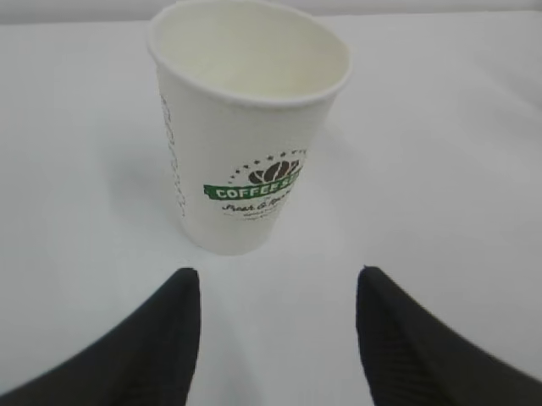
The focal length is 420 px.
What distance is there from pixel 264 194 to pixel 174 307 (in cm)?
10.9

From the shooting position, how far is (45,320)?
0.650 ft

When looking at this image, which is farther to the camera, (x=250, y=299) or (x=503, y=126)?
(x=503, y=126)

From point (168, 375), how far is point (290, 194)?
0.204 metres

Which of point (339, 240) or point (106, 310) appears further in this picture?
point (339, 240)

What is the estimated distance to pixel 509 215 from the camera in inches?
12.27

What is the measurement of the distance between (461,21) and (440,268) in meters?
0.458

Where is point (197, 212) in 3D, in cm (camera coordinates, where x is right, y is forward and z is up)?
(-3.8, 21.5, -1.2)

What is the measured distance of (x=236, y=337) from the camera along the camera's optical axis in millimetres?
208

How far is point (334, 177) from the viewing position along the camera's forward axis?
0.307 m

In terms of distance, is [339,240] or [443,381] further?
[339,240]

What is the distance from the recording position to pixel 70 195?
9.98 inches

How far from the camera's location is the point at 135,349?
76mm

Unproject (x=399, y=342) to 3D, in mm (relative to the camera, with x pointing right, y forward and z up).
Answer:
(26, 85, -31)

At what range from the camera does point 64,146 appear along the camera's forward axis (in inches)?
11.10

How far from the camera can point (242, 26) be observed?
213 mm

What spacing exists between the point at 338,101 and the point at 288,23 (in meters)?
0.181

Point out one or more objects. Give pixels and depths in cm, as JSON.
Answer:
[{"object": "paper cup", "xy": [246, 128], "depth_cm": 15.8}]
